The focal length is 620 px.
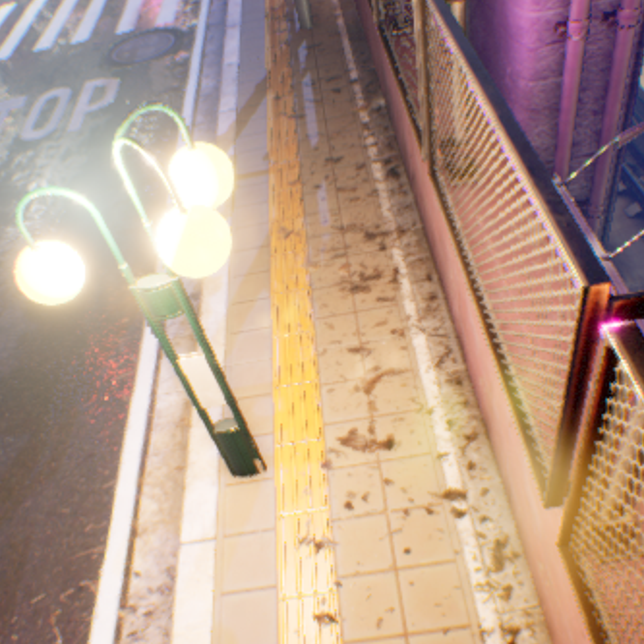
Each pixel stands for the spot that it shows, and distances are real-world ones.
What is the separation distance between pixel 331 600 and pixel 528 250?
222 centimetres

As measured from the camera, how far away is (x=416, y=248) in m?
5.20

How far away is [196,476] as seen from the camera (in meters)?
4.04

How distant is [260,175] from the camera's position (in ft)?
21.3

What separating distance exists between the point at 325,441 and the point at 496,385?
1.28m

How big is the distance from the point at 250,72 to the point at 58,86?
3468 millimetres

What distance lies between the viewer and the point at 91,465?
14.8 ft

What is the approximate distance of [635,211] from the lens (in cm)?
1575

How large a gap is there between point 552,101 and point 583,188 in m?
1.51

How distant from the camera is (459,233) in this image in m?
3.47

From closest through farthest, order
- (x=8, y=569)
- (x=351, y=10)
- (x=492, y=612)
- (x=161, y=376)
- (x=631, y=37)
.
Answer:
(x=492, y=612) < (x=8, y=569) < (x=161, y=376) < (x=631, y=37) < (x=351, y=10)

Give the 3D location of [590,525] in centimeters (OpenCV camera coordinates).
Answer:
(88, 66, 200)

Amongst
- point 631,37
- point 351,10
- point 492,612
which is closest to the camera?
point 492,612

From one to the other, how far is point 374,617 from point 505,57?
7.01m

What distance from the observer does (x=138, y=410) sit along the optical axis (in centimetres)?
481

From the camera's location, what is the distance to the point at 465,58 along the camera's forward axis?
249 cm

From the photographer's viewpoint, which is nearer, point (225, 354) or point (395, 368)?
point (395, 368)

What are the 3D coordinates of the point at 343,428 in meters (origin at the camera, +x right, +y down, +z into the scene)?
(0.14, 0.71, 4.10)

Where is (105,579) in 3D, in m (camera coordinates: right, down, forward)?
(-1.38, 1.63, 3.88)

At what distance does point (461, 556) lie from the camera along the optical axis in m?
3.38

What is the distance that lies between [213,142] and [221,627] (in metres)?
5.75

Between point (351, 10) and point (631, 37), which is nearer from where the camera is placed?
point (631, 37)

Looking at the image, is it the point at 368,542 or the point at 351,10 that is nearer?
the point at 368,542
